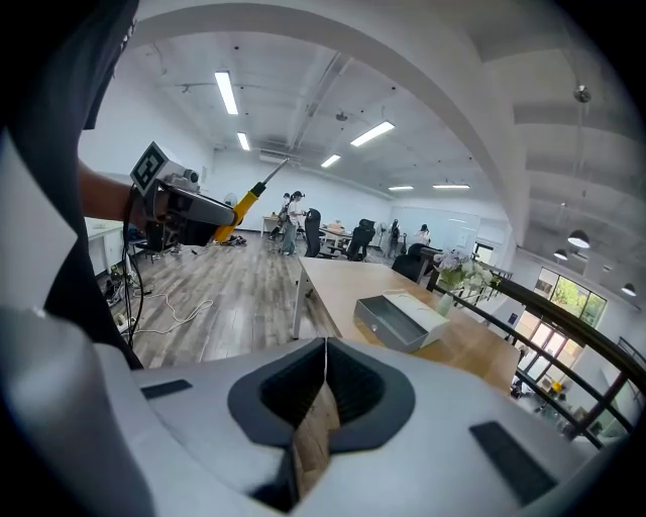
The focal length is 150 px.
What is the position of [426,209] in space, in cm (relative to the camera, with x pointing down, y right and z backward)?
(-186.3, 357.5, -467.3)

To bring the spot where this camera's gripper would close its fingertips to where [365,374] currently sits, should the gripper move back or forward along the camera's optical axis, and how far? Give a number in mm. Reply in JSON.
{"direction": "back", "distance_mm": 46}

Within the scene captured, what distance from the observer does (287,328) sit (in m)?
1.394

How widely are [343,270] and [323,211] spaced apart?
4820 mm

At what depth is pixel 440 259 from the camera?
0.593 meters

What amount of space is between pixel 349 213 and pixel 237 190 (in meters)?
4.154

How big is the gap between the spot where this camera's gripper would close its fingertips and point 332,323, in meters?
0.413

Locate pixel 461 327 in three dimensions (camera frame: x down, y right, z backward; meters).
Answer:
(0.305, 0.634, -0.536)

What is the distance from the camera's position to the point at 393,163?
13.962ft

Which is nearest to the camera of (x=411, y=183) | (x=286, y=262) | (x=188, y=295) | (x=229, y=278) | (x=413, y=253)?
(x=413, y=253)

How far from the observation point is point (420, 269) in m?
1.116

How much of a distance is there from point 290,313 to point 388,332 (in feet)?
4.610

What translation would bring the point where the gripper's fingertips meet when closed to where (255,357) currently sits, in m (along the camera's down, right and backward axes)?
(-0.004, -0.029, 0.040)

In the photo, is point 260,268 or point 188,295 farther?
point 260,268

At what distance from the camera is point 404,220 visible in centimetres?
534.7

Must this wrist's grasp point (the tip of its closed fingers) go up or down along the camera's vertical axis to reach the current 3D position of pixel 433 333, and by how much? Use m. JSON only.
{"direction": "down", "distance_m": 0.178}

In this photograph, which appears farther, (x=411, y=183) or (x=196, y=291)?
(x=411, y=183)

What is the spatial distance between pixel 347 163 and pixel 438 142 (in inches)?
123.98

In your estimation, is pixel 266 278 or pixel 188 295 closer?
pixel 188 295

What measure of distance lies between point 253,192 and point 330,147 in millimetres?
5346

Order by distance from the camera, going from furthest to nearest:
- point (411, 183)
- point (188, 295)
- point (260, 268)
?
point (411, 183)
point (260, 268)
point (188, 295)

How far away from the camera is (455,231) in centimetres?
385.1

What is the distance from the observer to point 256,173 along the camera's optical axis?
461.2cm

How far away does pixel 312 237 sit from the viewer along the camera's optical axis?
198.6cm

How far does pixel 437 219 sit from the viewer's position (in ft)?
14.278

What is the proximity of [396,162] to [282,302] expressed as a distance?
5.223m

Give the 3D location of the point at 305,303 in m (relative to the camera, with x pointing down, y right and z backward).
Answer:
(0.522, -0.253, -1.876)
